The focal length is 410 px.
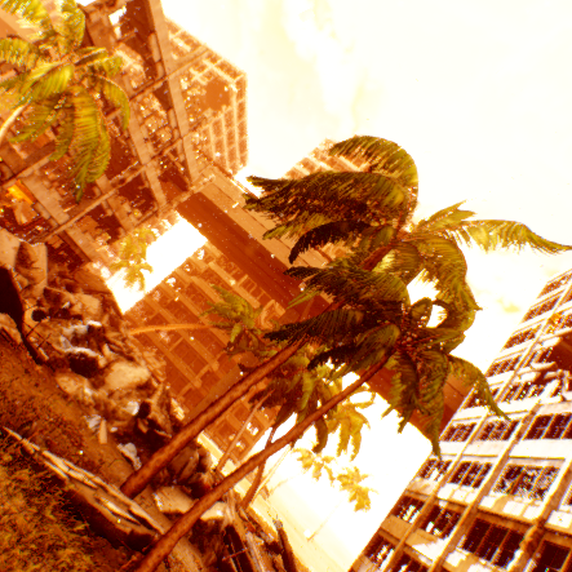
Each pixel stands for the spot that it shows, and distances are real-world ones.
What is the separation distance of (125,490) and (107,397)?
18.3 feet

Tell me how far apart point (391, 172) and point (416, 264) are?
239 cm

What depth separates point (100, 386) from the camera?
53.4ft

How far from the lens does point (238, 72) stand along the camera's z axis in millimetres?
66355

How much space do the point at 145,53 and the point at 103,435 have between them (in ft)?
63.7

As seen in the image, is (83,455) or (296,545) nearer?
(83,455)

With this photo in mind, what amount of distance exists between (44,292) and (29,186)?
215 inches

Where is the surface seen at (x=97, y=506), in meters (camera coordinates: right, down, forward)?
(-3.45, 3.96, 7.80)

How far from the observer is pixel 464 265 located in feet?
32.4

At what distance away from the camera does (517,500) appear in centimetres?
1873

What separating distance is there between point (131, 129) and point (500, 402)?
2790 centimetres

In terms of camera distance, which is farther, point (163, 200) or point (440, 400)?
point (163, 200)

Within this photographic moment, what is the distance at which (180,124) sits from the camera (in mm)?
25008

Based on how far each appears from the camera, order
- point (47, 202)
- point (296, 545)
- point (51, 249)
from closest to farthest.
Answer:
point (47, 202), point (51, 249), point (296, 545)

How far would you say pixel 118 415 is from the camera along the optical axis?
49.8ft

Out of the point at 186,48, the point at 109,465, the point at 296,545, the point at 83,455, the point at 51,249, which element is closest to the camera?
the point at 83,455

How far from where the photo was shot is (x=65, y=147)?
12882mm

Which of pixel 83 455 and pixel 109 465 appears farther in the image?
pixel 109 465

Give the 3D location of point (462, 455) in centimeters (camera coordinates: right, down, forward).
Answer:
(1059, 998, 2641)

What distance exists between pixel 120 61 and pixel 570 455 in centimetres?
2151

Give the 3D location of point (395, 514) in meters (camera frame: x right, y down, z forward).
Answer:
(7.28, 15.11, 29.63)

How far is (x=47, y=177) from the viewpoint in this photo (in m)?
20.2

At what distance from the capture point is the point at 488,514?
19.8 m
